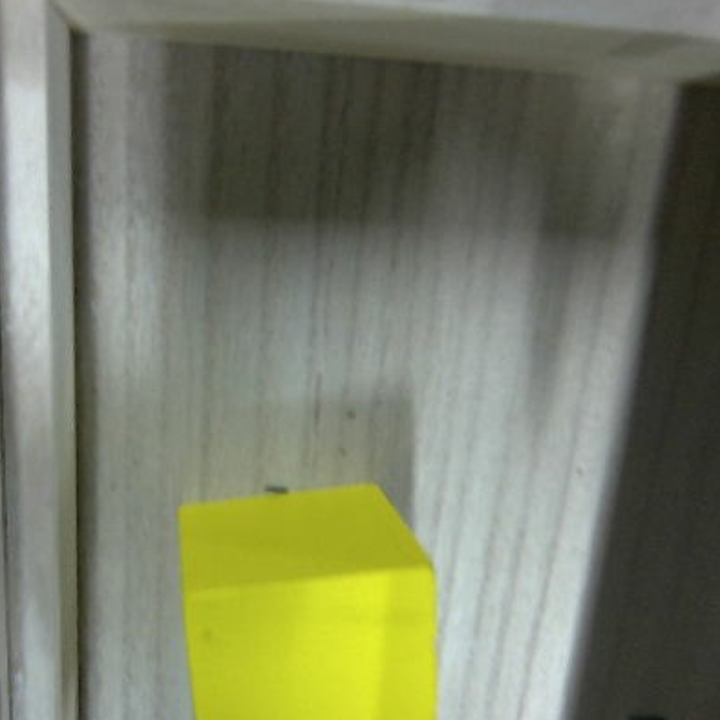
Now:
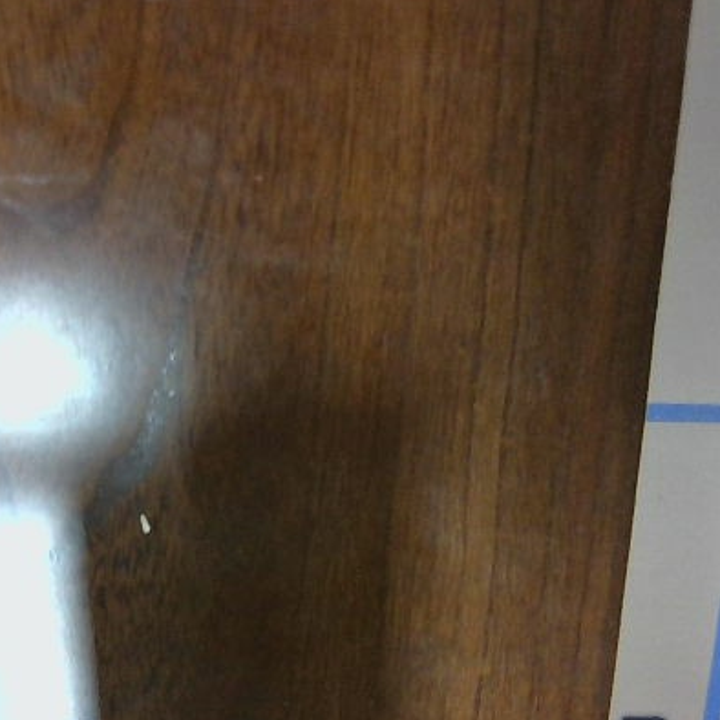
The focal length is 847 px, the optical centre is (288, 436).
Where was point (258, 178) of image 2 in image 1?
out of view
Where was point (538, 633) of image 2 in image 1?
out of view
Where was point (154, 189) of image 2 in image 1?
out of view
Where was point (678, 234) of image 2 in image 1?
out of view
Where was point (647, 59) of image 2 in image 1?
out of view
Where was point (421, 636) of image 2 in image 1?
out of view
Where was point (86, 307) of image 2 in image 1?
out of view
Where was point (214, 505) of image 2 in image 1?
out of view
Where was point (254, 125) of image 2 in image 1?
out of view
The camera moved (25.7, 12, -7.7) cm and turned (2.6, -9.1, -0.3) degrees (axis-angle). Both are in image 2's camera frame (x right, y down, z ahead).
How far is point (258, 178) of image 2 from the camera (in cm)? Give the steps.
Match in image 1: out of view, so can't triangulate
Estimated depth ≈ 20.6 cm
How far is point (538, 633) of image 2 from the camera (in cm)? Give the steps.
Match in image 1: out of view, so can't triangulate
Estimated depth ≈ 23.8 cm
